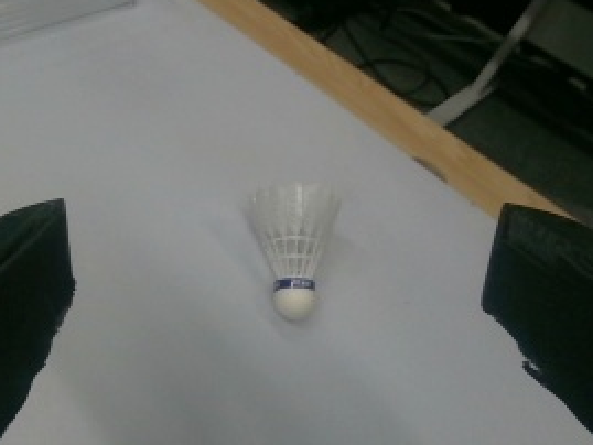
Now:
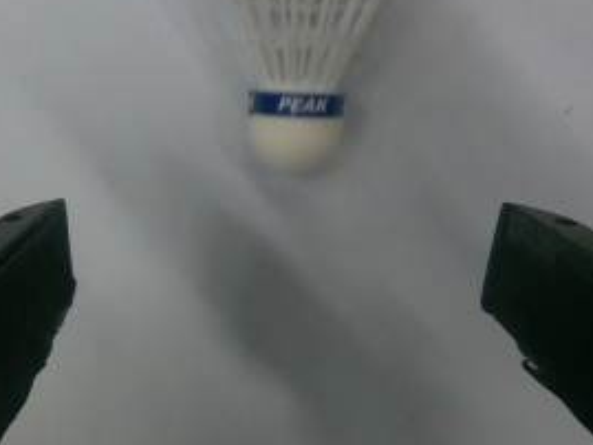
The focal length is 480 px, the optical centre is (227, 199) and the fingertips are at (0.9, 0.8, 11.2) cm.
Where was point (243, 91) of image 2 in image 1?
[269, 285]
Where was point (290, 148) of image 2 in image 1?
[296, 301]
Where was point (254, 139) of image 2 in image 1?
[277, 302]
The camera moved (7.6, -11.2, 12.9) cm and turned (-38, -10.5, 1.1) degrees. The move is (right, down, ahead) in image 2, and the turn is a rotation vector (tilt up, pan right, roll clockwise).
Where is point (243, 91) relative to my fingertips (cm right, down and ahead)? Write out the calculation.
Same point in image 1: (269, 285)
Lens distortion: small
With the camera's turn undone = (269, 285) rotated by (38, 10.5, -1.1) degrees = (373, -61)
Shift in y = -61 - 91 = -152 px
Pixels from centre = -61 - 199 = -260 px
Depth = (focal length * move down - pixels from centre * move ahead) / shift = (480 * (-11.2) - (-260) * 12.9) / (-152) = (-5376 - (-3354)) / (-152) = -2022 / (-152) = 13.3 cm
Right of the camera = (x - centre x) * depth / focal length = (243 - 227) * 13.3 / 480 = 0.4 cm
Down from the camera = (y - centre y) * depth / focal length = (91 - 199) * 13.3 / 480 = -3.0 cm
From the fingertips = (right, down, depth) - fingertips = (0.4, -3.0, 13.3) - (0.9, 0.8, 11.2) = (-0.5, -3.8, 2.1) cm
Would closing now pinch that exact spot? no
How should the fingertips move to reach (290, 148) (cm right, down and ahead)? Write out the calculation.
Same point in image 1: (296, 301)
Lens distortion: small
With the camera's turn undone = (296, 301) rotated by (38, 10.5, -1.1) degrees = (402, -42)
Shift in y = -42 - 148 = -190 px
Pixels from centre = -42 - 199 = -241 px
Depth = (focal length * move down - pixels from centre * move ahead) / shift = (480 * (-11.2) - (-241) * 12.9) / (-190) = (-5376 - (-3108.9)) / (-190) = -2267.1 / (-190) = 11.9 cm
Right of the camera = (x - centre x) * depth / focal length = (290 - 227) * 11.9 / 480 = 1.6 cm
Down from the camera = (y - centre y) * depth / focal length = (148 - 199) * 11.9 / 480 = -1.3 cm
From the fingertips = (right, down, depth) - fingertips = (1.6, -1.3, 11.9) - (0.9, 0.8, 11.2) = (0.7, -2.1, 0.7) cm
Would closing now pinch that exact spot? no
